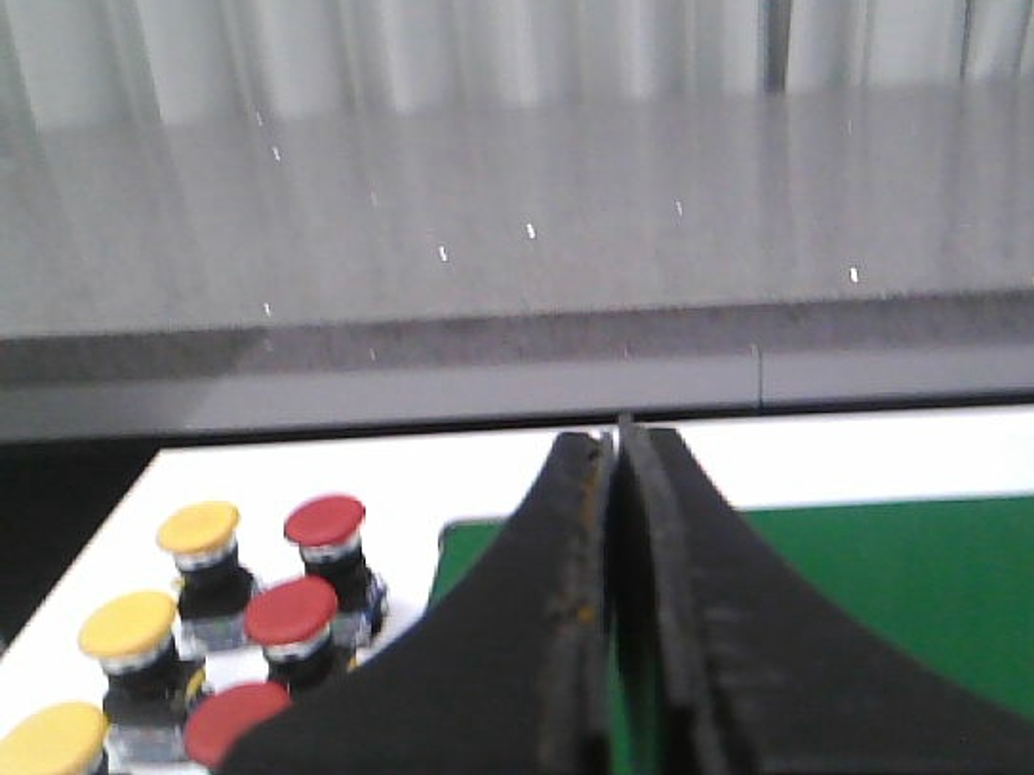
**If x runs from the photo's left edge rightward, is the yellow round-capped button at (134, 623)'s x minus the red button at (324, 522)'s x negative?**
yes

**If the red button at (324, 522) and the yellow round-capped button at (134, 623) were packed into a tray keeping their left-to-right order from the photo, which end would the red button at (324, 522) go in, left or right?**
right

